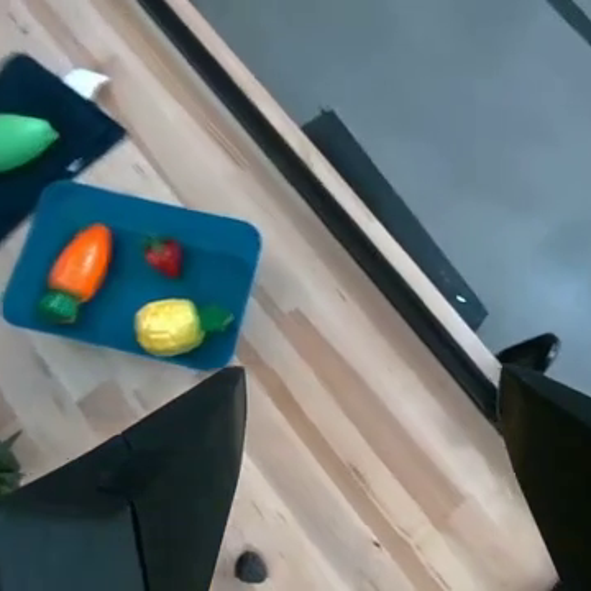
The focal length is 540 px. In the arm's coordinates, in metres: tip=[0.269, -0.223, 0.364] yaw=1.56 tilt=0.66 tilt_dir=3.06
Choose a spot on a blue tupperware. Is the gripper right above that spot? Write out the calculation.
Blue tupperware: pixel (217, 238)
Where the gripper would land: (317, 443)
Gap right in the image ≈ -0.093 m
Gap up in the image ≈ 0.175 m
Image right, in the arm's axes = (cos(yaw), sin(yaw)) = (cos(1.56), sin(1.56)) = (0.011, 1.000)
Image up, in the arm's axes = (-sin(yaw), cos(yaw)) = (-1.000, 0.011)
Move = gap right × image right + gap up × image up = -0.093 × (0.011, 1.000) + 0.175 × (-1.000, 0.011) = (-0.176, -0.091) m
Target = tip + move = (0.269, -0.223) + (-0.176, -0.091) = (0.093, -0.314) m
Distance to move = √((-0.176)² + (-0.091)²) = 0.198 m
Lined up (within 0.02 m)? 0.198 ≥ 0.02, so no
